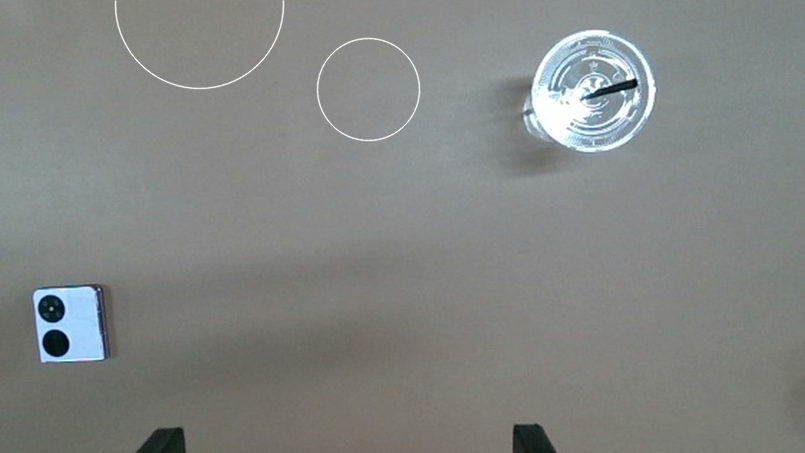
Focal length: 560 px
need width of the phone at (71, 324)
Around 8.0cm, I'd say.
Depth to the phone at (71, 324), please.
About 61.6cm.
